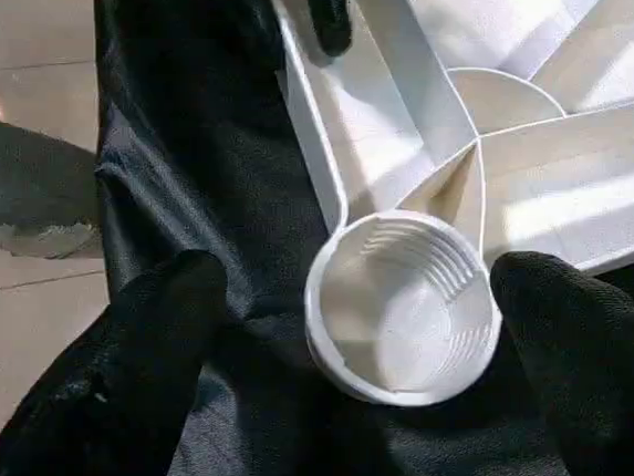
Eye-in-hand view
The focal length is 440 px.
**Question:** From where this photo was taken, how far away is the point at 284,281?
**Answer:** 7.7 in

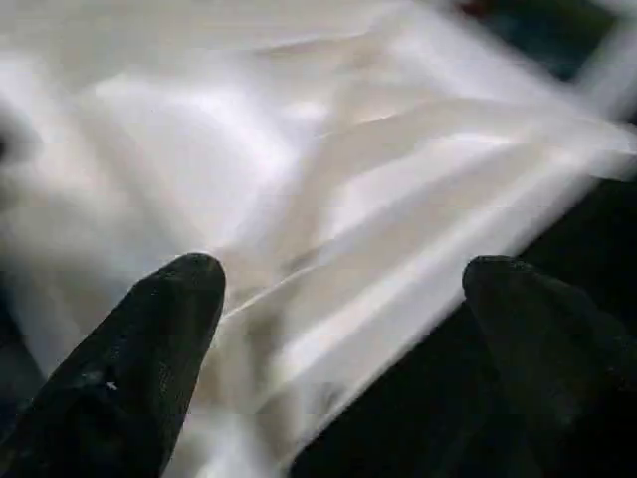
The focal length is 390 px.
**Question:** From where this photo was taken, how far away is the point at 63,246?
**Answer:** 9.5 in

